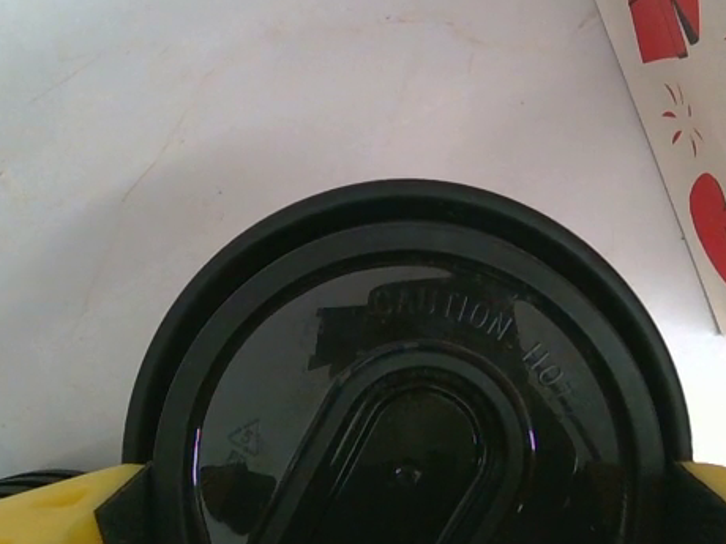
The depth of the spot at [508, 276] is 93 millimeters.
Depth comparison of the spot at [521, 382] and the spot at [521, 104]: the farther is the spot at [521, 104].
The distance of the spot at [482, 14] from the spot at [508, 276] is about 154 millimeters.
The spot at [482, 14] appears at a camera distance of 215 millimeters.
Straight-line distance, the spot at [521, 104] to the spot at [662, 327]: 89 millimeters.
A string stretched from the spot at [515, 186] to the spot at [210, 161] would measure 105 millimeters.
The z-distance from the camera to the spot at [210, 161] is 216 millimeters.
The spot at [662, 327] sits 201 millimeters from the camera.
